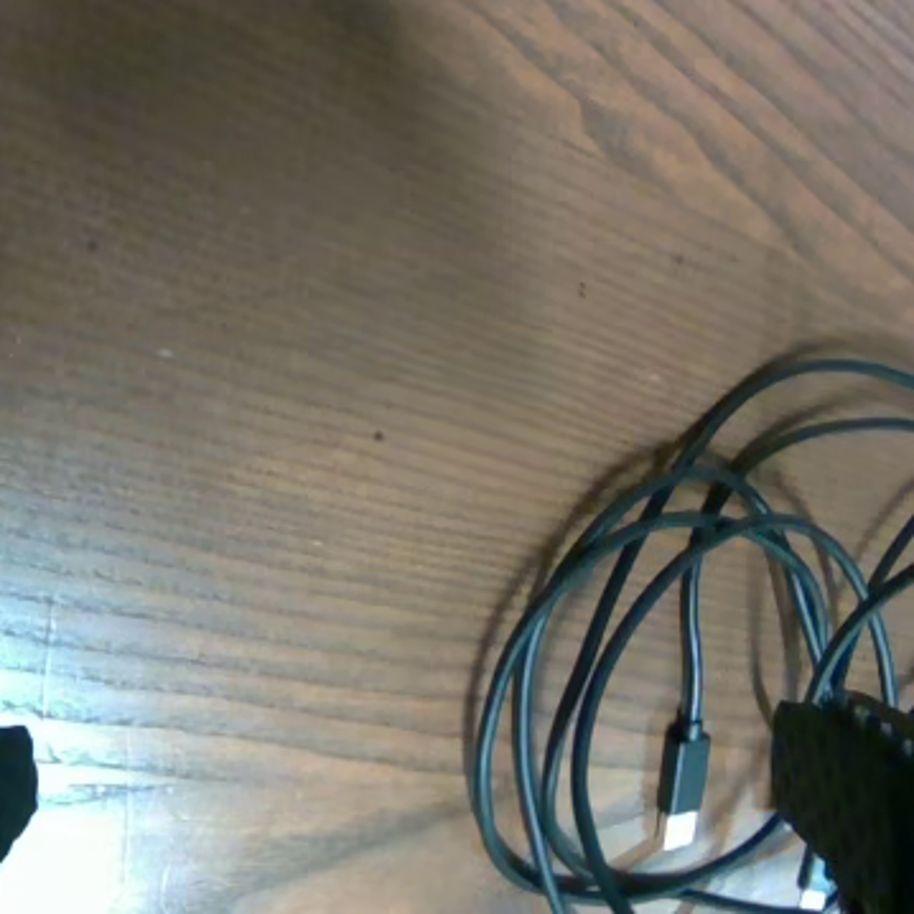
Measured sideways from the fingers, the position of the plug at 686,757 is 0.10 meters right.
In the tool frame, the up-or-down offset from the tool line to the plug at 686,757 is 0.14 meters down.
